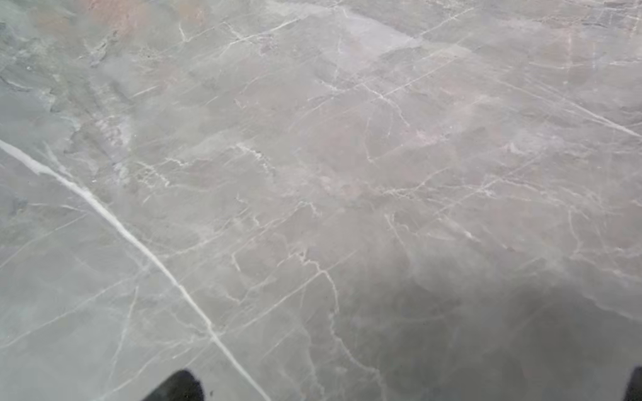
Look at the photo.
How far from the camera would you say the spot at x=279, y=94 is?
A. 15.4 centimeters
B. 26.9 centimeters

B

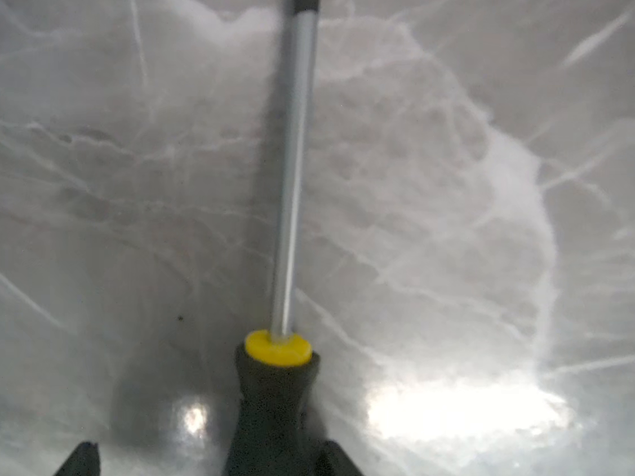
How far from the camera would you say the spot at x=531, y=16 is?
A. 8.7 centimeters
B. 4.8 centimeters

A

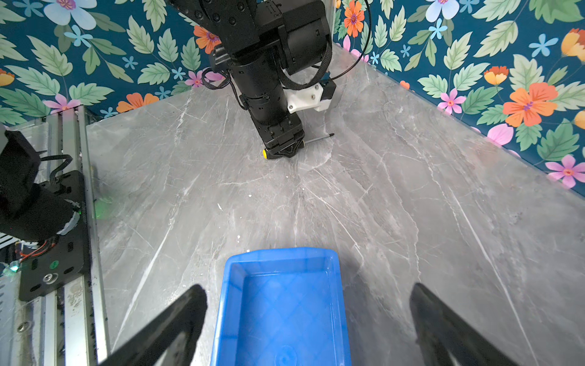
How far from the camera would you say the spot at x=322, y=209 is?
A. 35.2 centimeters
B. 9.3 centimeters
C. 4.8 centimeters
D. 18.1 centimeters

A

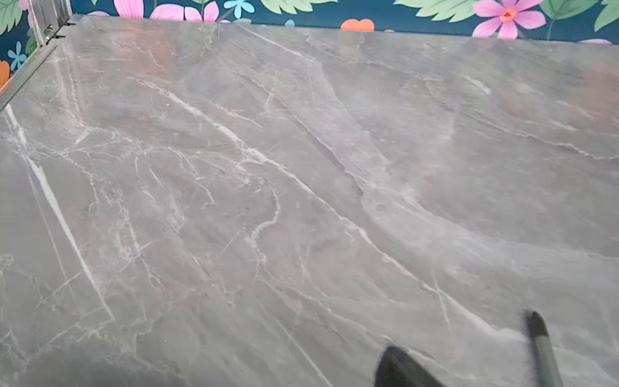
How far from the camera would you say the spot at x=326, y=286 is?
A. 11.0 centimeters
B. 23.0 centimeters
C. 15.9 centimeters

B

